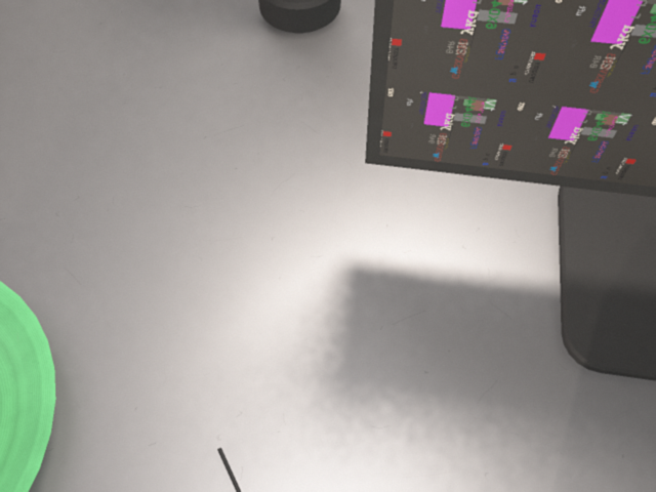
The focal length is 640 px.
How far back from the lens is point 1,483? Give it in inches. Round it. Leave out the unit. 16
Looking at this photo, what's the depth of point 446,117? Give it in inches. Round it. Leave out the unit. 14
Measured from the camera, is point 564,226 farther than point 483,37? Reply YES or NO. YES
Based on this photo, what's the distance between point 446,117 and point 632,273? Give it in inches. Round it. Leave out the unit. 8
